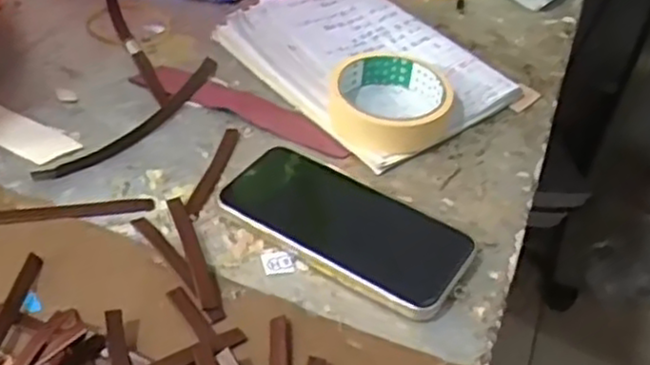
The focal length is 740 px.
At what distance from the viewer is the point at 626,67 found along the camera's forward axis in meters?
1.363

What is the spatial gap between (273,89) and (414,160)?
13.0 cm

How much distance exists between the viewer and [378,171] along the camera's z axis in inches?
20.48

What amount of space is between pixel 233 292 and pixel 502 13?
0.422m

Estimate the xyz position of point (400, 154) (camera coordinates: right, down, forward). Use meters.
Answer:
(0.053, -0.020, 0.523)

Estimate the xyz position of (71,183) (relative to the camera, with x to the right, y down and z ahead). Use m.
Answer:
(-0.166, 0.001, 0.487)

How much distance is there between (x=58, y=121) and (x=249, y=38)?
0.566 ft

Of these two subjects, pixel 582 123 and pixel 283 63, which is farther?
pixel 582 123

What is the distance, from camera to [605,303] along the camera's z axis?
139.9 cm

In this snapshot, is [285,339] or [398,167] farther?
[398,167]

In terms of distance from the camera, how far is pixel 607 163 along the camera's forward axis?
5.168 feet

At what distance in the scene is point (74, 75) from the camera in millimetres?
581

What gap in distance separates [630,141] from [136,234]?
1.303m

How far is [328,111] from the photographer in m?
0.557

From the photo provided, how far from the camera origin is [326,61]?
607mm

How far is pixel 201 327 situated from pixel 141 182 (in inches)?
5.04

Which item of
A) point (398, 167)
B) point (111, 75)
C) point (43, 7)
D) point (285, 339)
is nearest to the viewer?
point (285, 339)

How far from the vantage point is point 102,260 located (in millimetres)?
444

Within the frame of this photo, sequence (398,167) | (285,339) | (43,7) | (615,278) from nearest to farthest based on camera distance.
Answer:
(285,339)
(398,167)
(43,7)
(615,278)

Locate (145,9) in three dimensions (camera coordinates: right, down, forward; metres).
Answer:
(-0.160, -0.155, 0.665)

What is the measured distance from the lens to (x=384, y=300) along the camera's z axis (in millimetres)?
432

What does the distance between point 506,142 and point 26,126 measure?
13.81 inches
